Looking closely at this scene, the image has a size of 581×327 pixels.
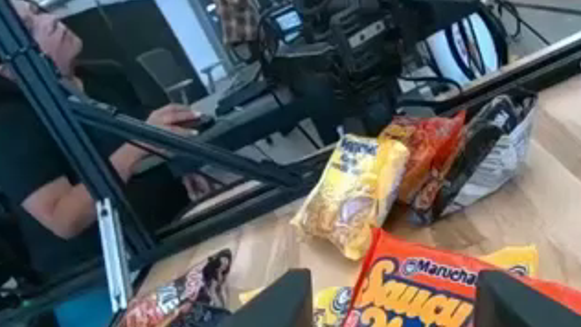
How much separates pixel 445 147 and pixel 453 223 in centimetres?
9.7

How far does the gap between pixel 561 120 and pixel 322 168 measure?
319 mm

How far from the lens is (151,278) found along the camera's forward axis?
0.792m

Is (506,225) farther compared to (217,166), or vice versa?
(217,166)

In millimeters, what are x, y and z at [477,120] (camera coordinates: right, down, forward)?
(170, -39, 533)

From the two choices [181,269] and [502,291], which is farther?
[181,269]

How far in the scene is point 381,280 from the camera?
1.015ft

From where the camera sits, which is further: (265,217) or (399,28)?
(265,217)

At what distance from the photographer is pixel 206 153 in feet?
2.681

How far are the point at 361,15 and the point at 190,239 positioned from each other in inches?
16.01

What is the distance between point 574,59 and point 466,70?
0.138 m

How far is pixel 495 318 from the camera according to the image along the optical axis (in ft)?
0.292

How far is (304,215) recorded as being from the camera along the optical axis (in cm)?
59.5

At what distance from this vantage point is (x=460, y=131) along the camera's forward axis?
575mm

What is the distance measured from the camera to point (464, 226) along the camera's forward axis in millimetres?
471

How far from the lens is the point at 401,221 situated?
541 mm

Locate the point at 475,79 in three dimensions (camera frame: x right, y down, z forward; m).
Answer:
(0.247, -0.111, 0.784)

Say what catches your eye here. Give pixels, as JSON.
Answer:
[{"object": "seated person", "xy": [13, 144]}]
